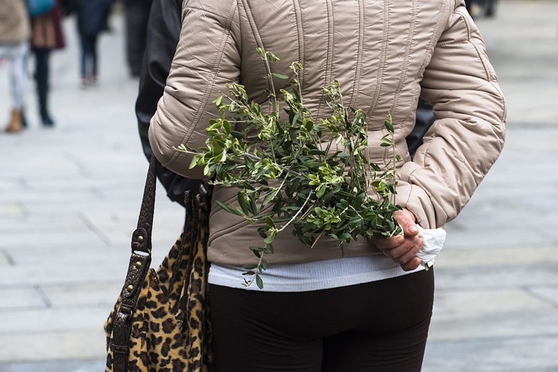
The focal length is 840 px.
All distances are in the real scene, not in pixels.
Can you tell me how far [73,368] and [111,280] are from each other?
113 centimetres

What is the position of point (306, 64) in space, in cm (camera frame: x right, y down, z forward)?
(6, -25, 175)

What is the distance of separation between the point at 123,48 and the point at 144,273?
57.3 feet

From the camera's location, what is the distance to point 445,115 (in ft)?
6.42

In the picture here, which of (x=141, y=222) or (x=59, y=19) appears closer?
(x=141, y=222)

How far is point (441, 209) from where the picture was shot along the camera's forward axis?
72.4 inches

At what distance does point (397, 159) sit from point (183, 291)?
2.06ft

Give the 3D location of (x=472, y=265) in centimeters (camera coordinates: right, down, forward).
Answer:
(120, 49, 518)

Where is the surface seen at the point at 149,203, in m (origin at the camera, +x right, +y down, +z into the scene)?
(-0.32, 0.04, 2.03)

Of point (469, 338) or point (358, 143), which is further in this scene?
point (469, 338)

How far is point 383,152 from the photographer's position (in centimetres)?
185

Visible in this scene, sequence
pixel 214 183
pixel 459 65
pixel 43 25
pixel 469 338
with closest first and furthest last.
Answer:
1. pixel 214 183
2. pixel 459 65
3. pixel 469 338
4. pixel 43 25

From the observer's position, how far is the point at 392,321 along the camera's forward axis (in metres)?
1.88

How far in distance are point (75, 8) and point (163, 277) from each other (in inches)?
476

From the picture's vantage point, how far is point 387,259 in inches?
72.9

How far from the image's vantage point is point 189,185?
2229 millimetres

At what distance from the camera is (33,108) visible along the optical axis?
38.2 feet

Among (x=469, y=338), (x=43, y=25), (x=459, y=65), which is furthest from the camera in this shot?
(x=43, y=25)

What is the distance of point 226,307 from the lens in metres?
1.88

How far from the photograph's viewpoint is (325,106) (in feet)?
5.84

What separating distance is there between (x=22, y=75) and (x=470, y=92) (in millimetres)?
8236

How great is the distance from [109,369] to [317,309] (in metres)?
0.55

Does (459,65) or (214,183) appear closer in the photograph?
(214,183)
